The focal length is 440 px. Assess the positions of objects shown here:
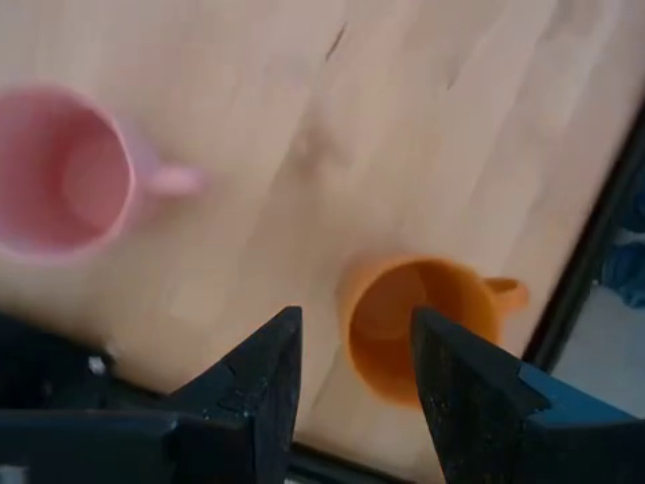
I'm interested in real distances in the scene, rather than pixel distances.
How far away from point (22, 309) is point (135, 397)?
102 millimetres

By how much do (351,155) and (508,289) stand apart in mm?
140

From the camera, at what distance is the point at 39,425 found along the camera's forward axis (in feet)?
0.112

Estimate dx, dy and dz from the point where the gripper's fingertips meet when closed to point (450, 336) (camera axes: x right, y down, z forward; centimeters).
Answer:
(1.7, -0.1, -2.3)

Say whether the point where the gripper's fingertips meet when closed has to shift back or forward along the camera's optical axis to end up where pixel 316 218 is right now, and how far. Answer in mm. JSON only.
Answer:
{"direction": "forward", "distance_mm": 211}

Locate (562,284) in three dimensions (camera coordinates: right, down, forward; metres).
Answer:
(0.191, 0.034, 0.348)

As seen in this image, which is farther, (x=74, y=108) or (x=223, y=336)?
(x=223, y=336)

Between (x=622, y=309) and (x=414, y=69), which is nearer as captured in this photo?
(x=414, y=69)

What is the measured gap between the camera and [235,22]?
299 mm

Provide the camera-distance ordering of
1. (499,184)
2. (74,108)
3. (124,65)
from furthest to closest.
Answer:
(499,184)
(124,65)
(74,108)

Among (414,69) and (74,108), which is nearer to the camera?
(74,108)

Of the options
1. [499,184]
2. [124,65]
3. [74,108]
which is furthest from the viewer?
[499,184]

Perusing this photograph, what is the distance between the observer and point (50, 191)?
27.8 centimetres

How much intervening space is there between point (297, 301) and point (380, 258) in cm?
7.0

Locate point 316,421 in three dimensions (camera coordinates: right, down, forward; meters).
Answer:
(-0.005, 0.141, 0.338)

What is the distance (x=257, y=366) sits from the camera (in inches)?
2.81

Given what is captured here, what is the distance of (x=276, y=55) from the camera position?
0.304 meters

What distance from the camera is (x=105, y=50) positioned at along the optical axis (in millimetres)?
292

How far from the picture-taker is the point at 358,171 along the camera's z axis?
0.320m

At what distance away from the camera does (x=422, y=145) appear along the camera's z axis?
323 mm

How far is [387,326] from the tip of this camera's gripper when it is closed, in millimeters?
232

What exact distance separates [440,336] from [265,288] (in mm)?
245

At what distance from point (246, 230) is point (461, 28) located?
21.3 cm

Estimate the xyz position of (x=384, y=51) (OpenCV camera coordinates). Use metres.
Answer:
(0.044, -0.136, 0.312)

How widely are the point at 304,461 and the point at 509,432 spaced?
305 millimetres

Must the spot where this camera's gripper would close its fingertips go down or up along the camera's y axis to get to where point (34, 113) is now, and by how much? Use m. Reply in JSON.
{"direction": "up", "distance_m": 0.089}

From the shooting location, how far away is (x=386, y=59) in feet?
1.026
